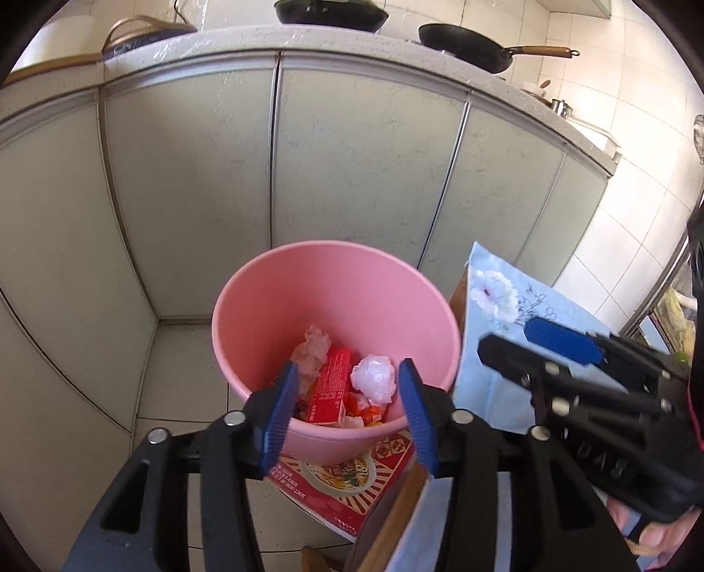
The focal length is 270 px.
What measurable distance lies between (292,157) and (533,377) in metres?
0.526

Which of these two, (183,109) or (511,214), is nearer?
(183,109)

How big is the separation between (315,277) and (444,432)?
10.78 inches

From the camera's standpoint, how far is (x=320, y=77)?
15.22 inches

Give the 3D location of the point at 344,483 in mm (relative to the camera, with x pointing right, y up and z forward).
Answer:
(-9, -274, 309)

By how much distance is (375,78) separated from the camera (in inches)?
15.89

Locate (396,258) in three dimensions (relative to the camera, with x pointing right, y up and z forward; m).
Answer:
(0.051, 0.031, 0.308)

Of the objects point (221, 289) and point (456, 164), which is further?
point (221, 289)

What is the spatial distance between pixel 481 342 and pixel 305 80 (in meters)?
0.499

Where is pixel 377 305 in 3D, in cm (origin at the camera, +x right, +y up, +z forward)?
(3.2, -2.5, 34.1)

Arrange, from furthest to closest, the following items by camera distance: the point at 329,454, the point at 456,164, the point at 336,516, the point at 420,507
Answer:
1. the point at 456,164
2. the point at 336,516
3. the point at 329,454
4. the point at 420,507

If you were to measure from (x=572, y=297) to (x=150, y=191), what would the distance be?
1.477 metres

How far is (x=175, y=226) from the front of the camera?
1.677 feet

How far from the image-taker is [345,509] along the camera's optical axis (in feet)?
0.915

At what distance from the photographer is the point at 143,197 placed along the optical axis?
440mm

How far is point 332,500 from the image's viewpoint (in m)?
0.286

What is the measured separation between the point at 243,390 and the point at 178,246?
53.2 cm

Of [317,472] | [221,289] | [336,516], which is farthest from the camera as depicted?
[221,289]

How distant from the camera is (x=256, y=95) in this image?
38.4cm

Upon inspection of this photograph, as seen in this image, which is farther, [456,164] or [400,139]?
[456,164]

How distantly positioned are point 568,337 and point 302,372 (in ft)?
0.974

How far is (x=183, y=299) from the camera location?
0.648 metres

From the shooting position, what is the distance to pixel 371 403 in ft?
1.080
